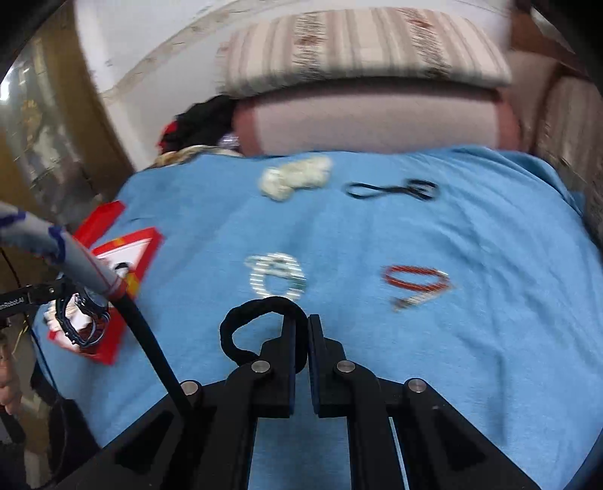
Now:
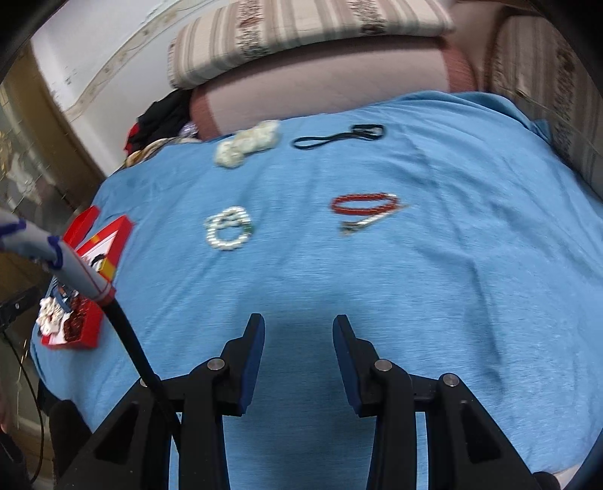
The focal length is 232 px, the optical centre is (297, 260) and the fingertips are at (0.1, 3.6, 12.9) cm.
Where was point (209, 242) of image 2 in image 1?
[253, 289]
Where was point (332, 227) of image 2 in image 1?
[383, 299]
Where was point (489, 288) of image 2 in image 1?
[510, 377]
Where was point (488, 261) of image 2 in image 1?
[514, 352]
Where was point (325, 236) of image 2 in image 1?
[376, 308]
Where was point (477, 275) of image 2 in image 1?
[502, 365]
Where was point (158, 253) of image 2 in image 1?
[192, 283]
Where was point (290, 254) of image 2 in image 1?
[341, 323]
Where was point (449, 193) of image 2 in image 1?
[492, 278]
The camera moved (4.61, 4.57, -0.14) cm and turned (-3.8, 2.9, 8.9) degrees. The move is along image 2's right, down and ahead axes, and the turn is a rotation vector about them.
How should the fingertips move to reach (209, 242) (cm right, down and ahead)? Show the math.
Match in image 1: (253, 289)
Lens distortion: small
Corrected for the turn = (253, 289) rotated by (3.8, -2.9, -8.9) degrees = (245, 281)
Disparity in y = 281 - 242 = 39 px
Pixels from centre = 281 - 260 = 21 px
Depth = (focal length * move down - pixels from centre * move ahead) / disparity = (232 * 4.57 - 21 * (-0.14)) / 39 = (1060.24 - (-2.94)) / 39 = 1063.18 / 39 = 27.3 cm
Right of the camera ~ -10.9 cm
Down from the camera ~ -2.2 cm
Offset = (right, down, depth) - fingertips = (-10.9, -2.2, 27.3) - (0.1, 3.6, 12.9) = (-11.0, -5.8, 14.4) cm
Between the fingers? no
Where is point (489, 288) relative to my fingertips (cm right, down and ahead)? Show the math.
Match in image 1: (510, 377)
Lens distortion: too large to triangulate
Depth ~ 13.6 cm
Right of the camera ~ 15.2 cm
Down from the camera ~ 2.2 cm
Offset = (right, down, depth) - fingertips = (15.2, 2.2, 13.6) - (0.1, 3.6, 12.9) = (15.1, -1.4, 0.7) cm
Between the fingers? no
